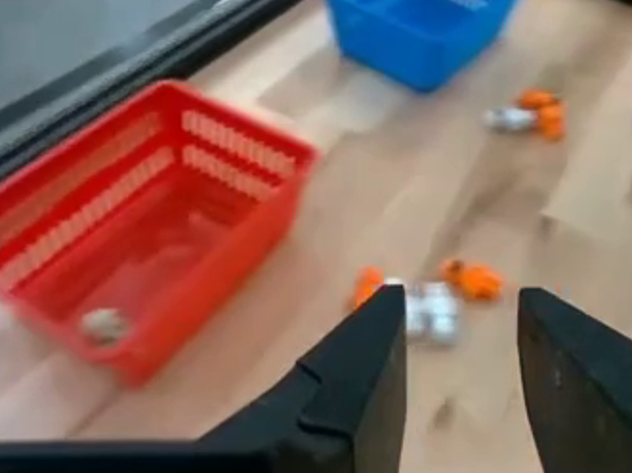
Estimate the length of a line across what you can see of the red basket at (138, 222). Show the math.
Physical span ≈ 11.6 cm
Edges: (59, 145), (224, 298)
Span in the image = sqrt((224 - 59)^2 + (298 - 145)^2) = 225 px
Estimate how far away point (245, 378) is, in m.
0.302
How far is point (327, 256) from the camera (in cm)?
35.9
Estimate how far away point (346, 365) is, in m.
0.075
